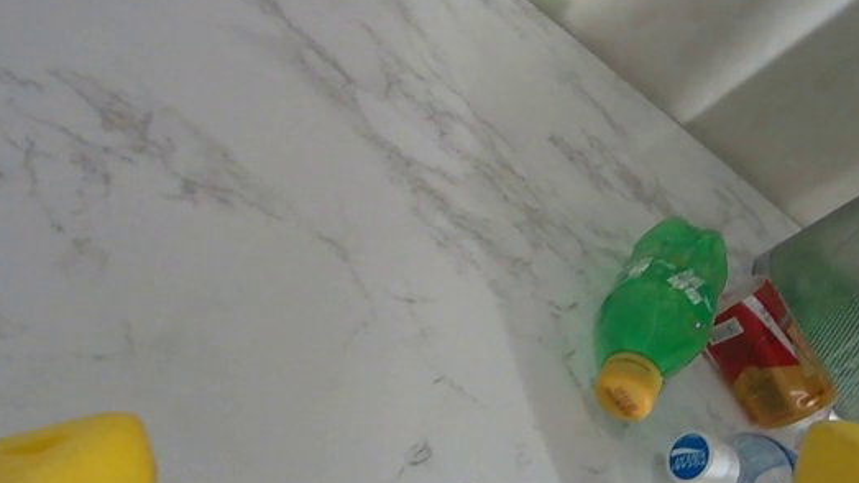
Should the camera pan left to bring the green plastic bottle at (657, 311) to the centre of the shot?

no

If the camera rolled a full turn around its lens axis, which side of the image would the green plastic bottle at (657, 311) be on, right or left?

right

